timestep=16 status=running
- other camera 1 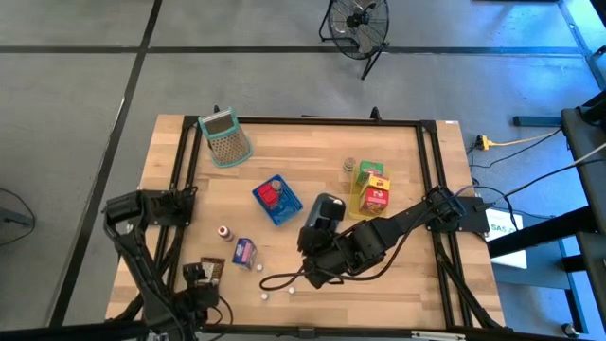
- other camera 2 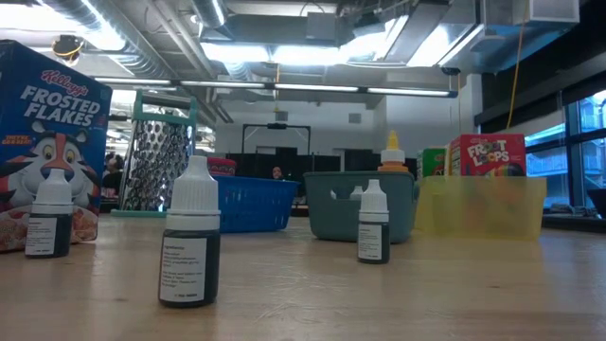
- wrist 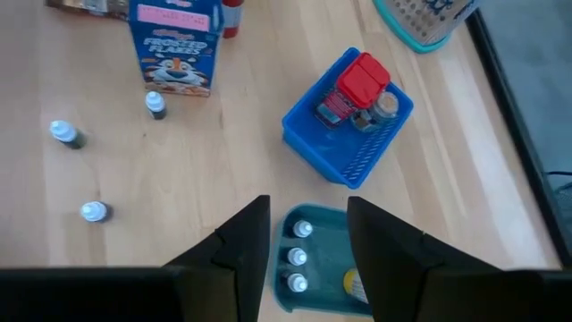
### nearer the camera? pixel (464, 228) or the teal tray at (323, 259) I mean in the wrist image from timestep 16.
the teal tray at (323, 259)

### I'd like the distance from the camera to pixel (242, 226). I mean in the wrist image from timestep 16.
0.078 metres

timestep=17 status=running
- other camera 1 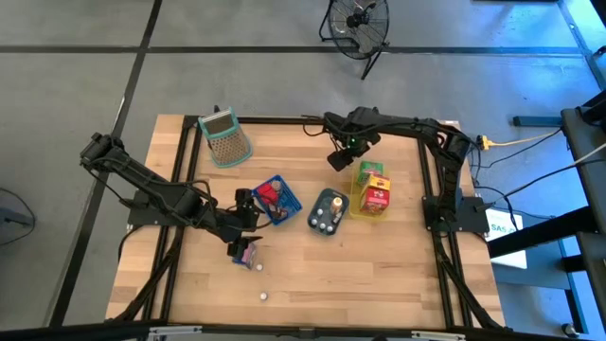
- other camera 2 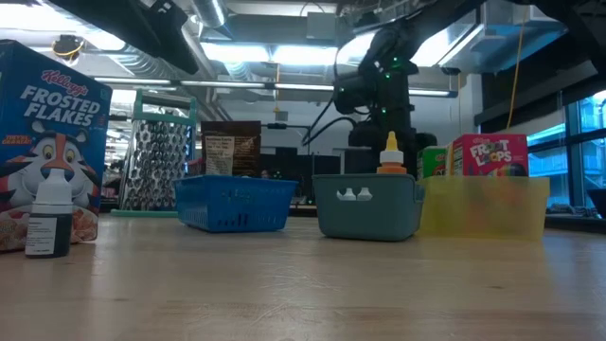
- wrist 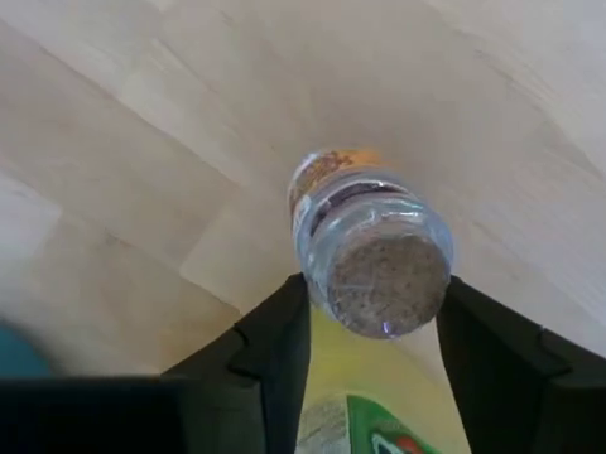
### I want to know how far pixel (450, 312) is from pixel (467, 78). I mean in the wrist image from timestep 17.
0.099 metres

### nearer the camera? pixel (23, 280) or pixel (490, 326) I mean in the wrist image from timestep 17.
pixel (490, 326)

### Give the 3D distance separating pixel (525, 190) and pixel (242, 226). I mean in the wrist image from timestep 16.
0.569 metres

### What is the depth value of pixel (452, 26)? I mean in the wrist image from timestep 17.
0.142 metres

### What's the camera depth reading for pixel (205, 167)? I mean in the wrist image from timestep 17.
0.161 metres

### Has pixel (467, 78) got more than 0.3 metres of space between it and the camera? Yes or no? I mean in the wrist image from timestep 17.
no

